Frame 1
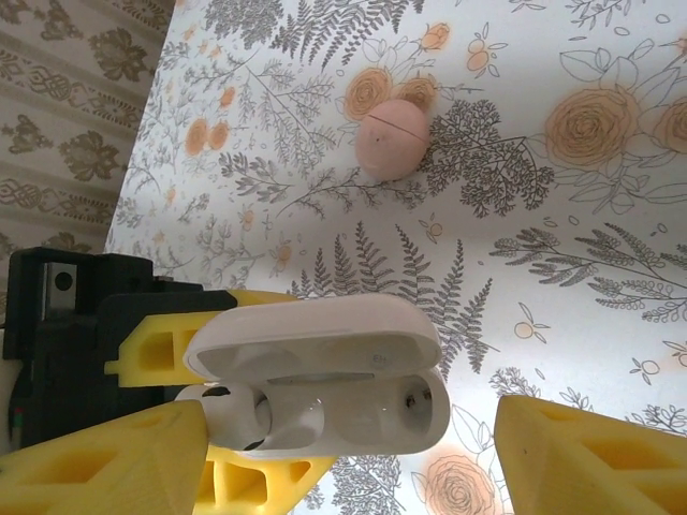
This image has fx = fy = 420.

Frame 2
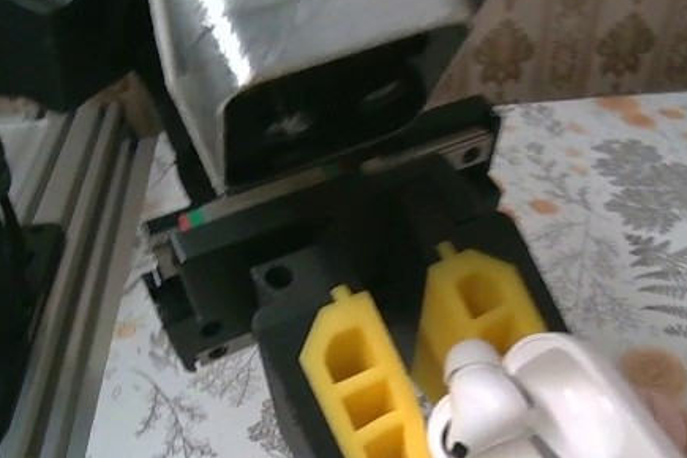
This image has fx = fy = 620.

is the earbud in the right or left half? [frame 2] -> right
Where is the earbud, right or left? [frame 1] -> left
